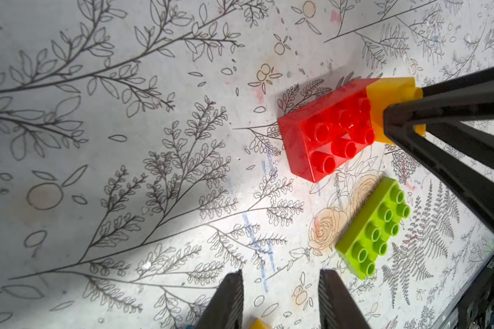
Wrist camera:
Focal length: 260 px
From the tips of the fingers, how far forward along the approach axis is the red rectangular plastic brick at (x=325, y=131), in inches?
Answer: 2.0 in
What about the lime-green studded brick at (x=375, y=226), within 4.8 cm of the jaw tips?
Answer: nope
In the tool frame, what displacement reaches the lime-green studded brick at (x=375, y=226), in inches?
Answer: right: 2.6 in / down: 1.7 in / forward: 2.7 in
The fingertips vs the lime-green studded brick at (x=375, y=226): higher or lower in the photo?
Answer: lower
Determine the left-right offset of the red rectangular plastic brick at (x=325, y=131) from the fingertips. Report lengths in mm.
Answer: right: 23 mm
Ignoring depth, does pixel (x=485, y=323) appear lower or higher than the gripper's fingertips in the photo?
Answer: lower
